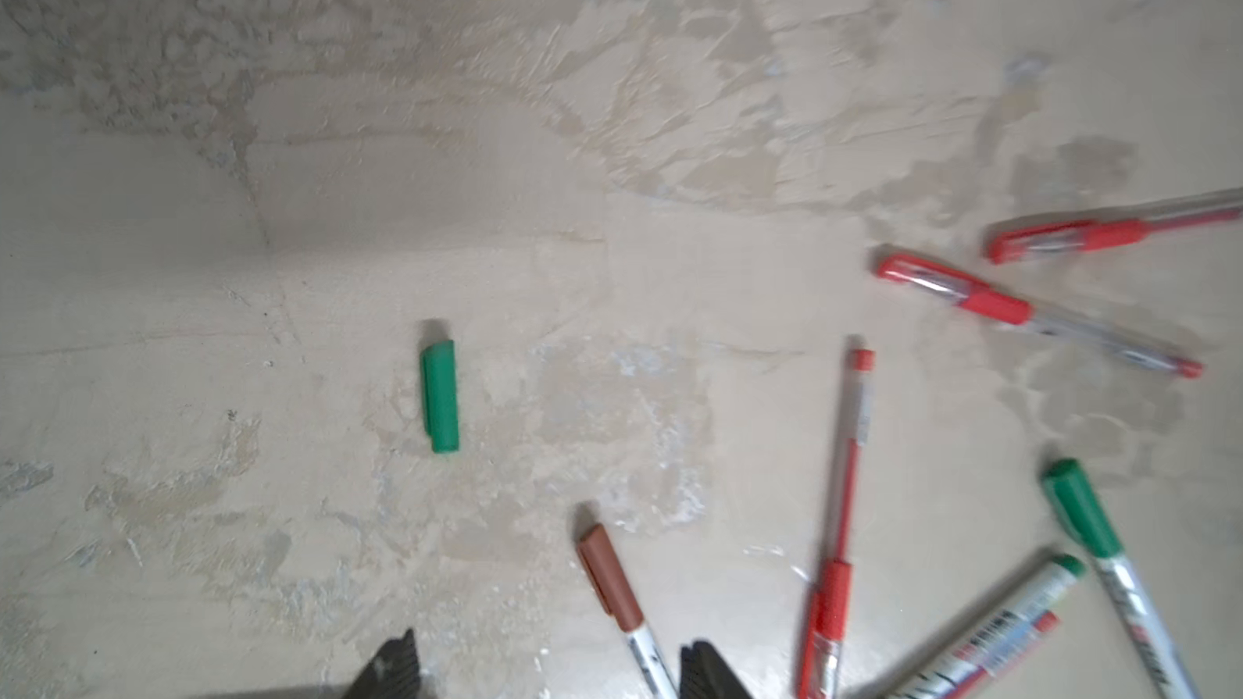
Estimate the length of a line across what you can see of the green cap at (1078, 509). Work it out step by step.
Physical span ≈ 4.2 cm
Edges: (1055, 464), (1104, 557)
Apparent span = √((1104 - 1055)² + (557 - 464)²) = 105 px
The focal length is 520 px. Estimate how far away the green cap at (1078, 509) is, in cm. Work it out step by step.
Depth = focal length · physical span / apparent span = 520 · 4.2 / 105 = 20.8 cm
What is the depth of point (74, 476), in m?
0.205
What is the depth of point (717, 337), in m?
0.215
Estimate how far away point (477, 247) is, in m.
0.210
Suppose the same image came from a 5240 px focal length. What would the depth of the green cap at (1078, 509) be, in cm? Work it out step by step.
Depth = focal length · physical span / apparent span = 5240 · 4.2 / 105 = 209.6 cm
